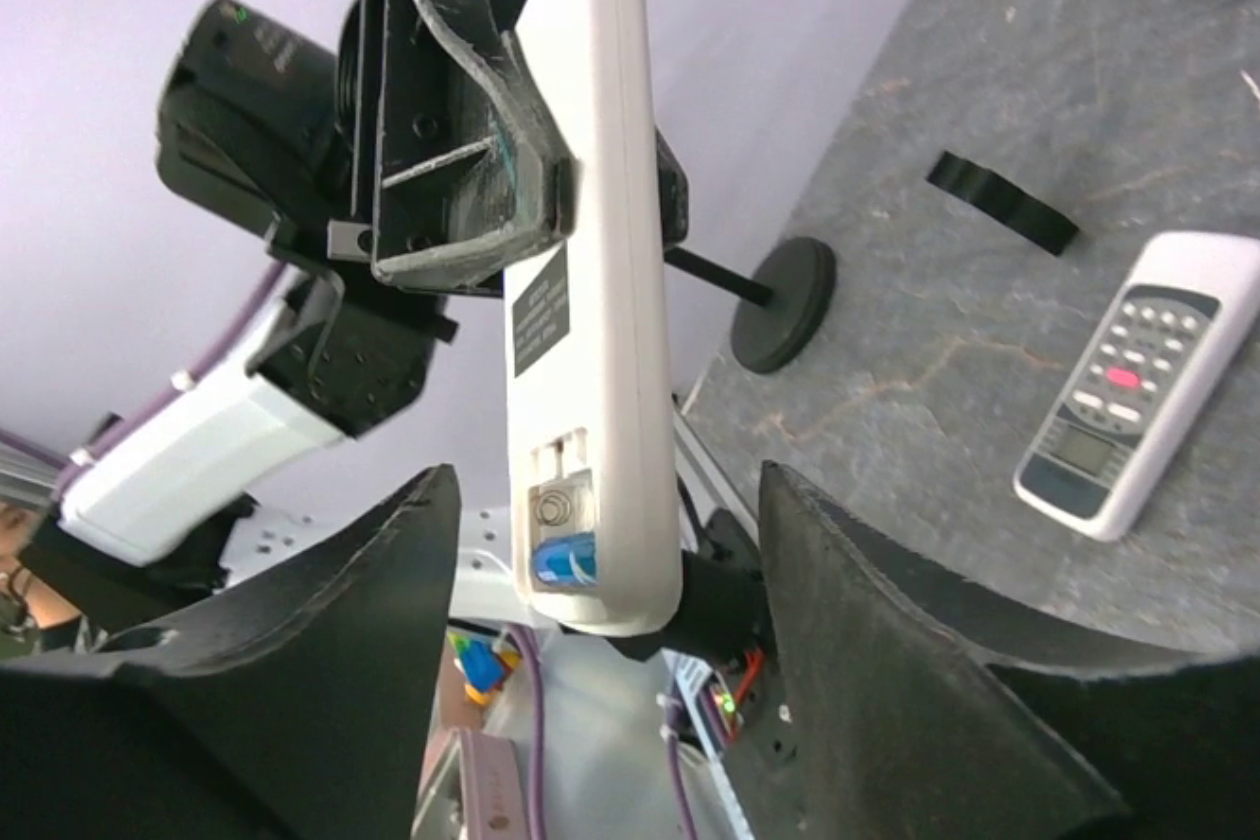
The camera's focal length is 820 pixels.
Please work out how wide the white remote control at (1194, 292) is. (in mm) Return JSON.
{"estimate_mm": 52}
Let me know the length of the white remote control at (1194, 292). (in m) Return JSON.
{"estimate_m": 0.133}
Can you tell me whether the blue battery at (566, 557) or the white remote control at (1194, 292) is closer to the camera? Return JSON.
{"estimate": "blue battery"}
